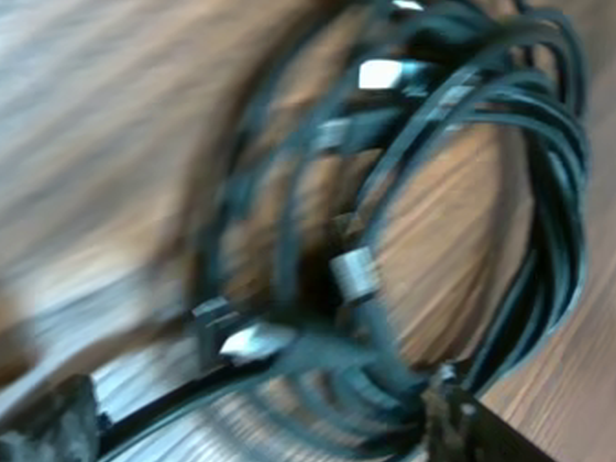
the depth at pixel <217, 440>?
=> ~13.6 centimeters
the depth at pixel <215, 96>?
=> ~11.1 centimeters
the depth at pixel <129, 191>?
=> ~10.4 centimeters
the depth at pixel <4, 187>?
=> ~8.9 centimeters
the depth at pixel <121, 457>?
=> ~11.9 centimeters
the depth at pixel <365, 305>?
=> ~13.7 centimeters
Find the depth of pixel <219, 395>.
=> ~12.2 centimeters
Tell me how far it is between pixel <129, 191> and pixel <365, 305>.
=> ~6.1 centimeters
